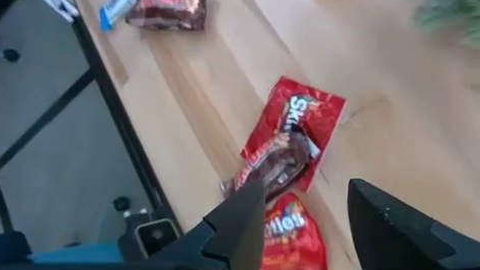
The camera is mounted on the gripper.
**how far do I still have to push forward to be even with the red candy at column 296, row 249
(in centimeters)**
12.3 centimeters along the approach axis.

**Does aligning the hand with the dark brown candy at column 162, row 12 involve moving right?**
no

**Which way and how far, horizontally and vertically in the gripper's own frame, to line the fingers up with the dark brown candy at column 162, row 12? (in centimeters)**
Go 13.2 centimeters to the left and 6.0 centimeters up.

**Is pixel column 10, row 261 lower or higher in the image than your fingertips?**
In the image, pixel column 10, row 261 appears lower than the fingertips.

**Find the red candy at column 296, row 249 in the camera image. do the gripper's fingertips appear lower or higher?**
In the camera image, the gripper's fingertips appear higher than the red candy at column 296, row 249.

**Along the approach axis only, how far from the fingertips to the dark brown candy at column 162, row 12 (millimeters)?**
Close to 254 millimeters.

